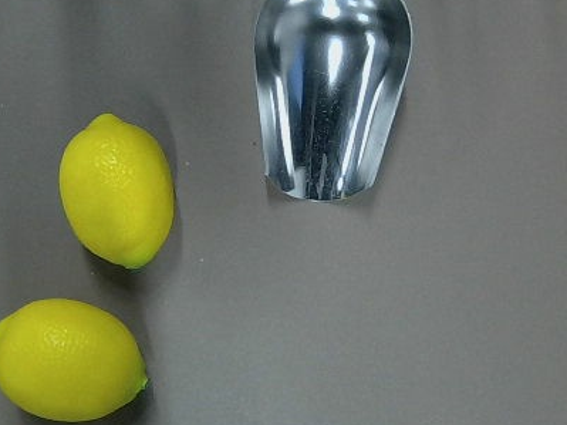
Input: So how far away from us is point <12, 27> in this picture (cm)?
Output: It's roughly 42 centimeters from the lens.
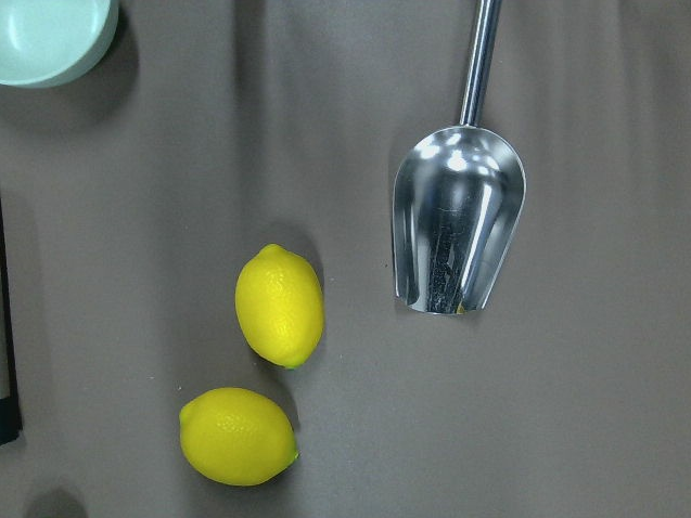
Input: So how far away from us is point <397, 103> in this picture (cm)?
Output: It's roughly 41 centimeters from the lens.
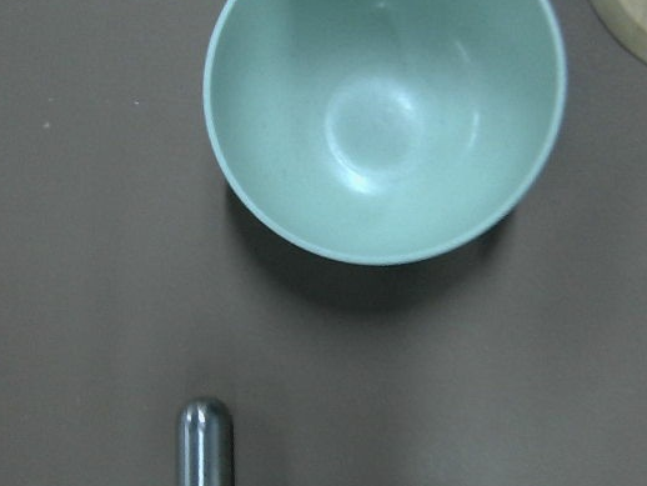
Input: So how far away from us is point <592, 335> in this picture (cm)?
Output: It's roughly 26 centimeters from the lens.
